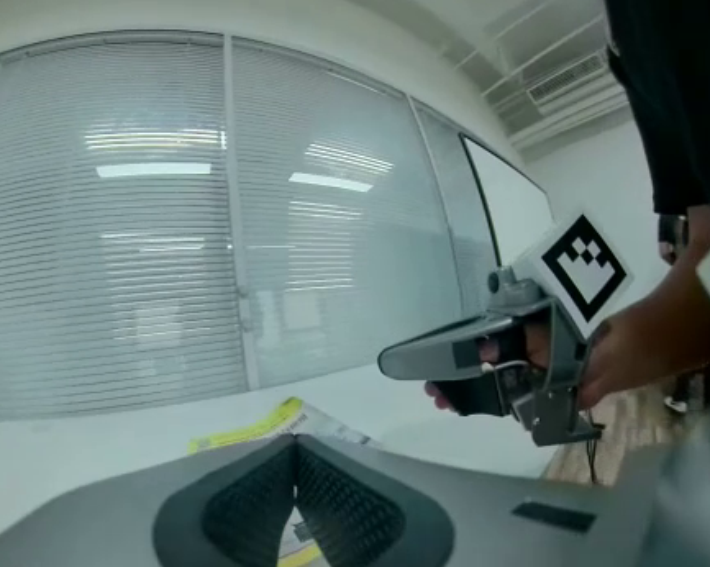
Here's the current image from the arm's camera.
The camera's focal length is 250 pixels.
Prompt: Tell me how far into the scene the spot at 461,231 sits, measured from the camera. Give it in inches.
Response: 53.5 in

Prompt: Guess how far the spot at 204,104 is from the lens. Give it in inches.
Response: 25.6 in

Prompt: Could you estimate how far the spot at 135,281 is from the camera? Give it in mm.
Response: 464 mm

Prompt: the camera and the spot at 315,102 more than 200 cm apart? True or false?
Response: false

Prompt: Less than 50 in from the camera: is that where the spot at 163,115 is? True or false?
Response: true

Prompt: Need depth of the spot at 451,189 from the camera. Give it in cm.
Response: 138.7 cm

